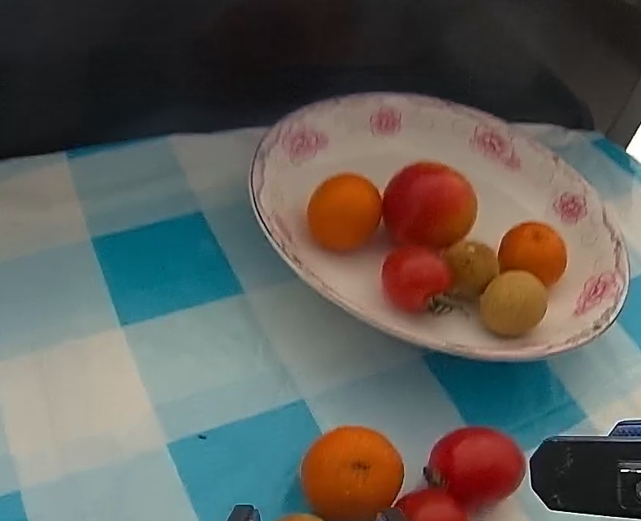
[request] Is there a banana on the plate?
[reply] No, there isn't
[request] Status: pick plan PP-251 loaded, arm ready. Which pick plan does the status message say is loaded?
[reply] PP-251
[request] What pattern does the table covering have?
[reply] Blue and white checks
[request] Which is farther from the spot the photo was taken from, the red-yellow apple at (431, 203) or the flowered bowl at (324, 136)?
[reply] The flowered bowl
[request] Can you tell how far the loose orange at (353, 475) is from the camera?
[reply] 18.2cm
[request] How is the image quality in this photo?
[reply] It is a little soft and dim, but the main objects are easy to make out.
